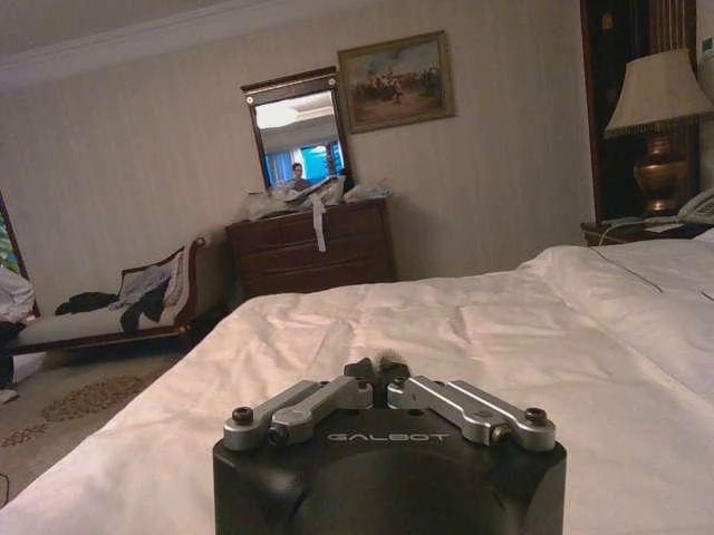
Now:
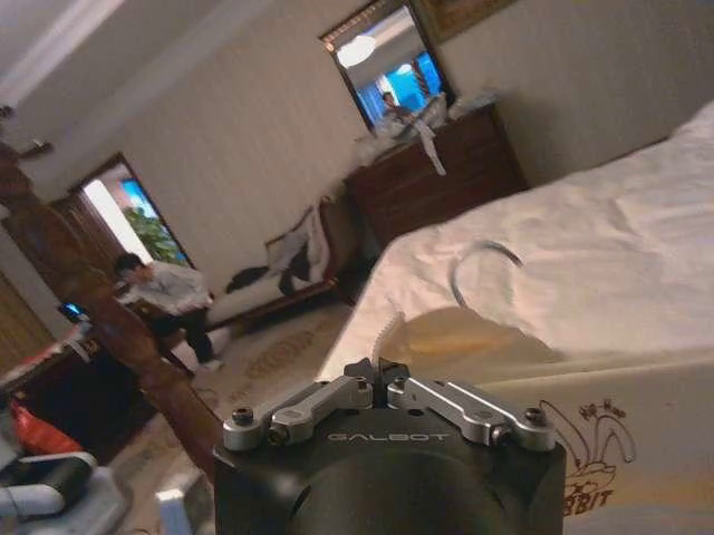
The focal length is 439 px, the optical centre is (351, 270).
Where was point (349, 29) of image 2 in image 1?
[272, 91]
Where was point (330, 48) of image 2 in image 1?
[250, 101]
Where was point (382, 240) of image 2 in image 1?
[246, 296]
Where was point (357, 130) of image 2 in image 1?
[254, 185]
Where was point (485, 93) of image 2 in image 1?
[380, 188]
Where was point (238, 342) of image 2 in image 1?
[49, 374]
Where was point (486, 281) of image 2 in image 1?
[324, 357]
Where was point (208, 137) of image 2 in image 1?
[92, 141]
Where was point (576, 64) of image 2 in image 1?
[459, 189]
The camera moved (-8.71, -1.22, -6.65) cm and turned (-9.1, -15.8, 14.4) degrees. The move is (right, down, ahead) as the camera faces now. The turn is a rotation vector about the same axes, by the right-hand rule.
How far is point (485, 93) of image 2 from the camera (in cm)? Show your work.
Match in image 1: (380, 188)
Lens distortion: small
With the camera's turn undone = (380, 188) rotated by (9.1, 15.8, -14.4) degrees = (477, 85)
Disparity in x = 477 - 485 = -8 px, too small to triangulate
Depth ≈ 285.2 cm
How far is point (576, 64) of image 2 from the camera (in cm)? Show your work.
Match in image 1: (459, 189)
Lens distortion: small
With the camera's turn undone = (459, 189) rotated by (9.1, 15.8, -14.4) degrees = (571, 55)
Disparity in y = 55 - 64 = -9 px, too small to triangulate
Depth ≈ 303.6 cm
